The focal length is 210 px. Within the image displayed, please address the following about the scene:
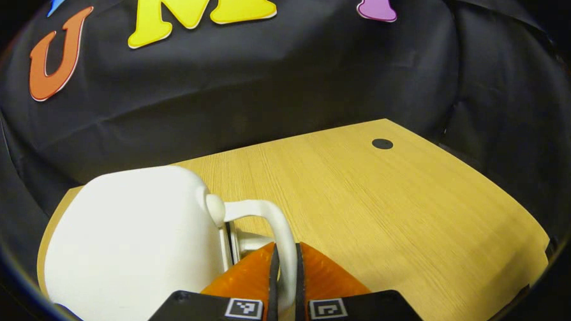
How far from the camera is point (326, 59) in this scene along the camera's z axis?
390 millimetres

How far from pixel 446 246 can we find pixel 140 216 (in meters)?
0.323

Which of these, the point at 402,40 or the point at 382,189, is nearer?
the point at 382,189

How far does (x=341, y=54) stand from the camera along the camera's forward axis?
39.2 cm

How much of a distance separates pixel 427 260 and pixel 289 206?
202 mm

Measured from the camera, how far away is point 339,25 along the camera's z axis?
34.9 centimetres

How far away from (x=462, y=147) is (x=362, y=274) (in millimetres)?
678

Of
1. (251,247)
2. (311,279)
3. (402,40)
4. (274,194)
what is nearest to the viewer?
(311,279)

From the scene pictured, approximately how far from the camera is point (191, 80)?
341mm

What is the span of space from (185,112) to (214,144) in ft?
0.345

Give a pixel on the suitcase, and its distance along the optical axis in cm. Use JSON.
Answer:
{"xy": [133, 240], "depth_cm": 10.1}

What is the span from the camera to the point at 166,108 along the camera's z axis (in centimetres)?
35.7

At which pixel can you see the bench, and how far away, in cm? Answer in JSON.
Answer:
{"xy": [395, 216], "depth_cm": 23.3}

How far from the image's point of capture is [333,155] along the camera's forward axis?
1.262 ft

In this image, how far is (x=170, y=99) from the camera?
34.8 centimetres

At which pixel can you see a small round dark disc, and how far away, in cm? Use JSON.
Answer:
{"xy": [382, 143], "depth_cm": 40.5}

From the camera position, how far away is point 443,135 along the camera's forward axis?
1.892ft

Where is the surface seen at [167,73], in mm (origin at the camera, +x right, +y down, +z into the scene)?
(-236, -195, 317)

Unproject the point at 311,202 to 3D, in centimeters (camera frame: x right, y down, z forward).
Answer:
(3.7, 6.8, 28.0)

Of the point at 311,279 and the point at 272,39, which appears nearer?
the point at 311,279
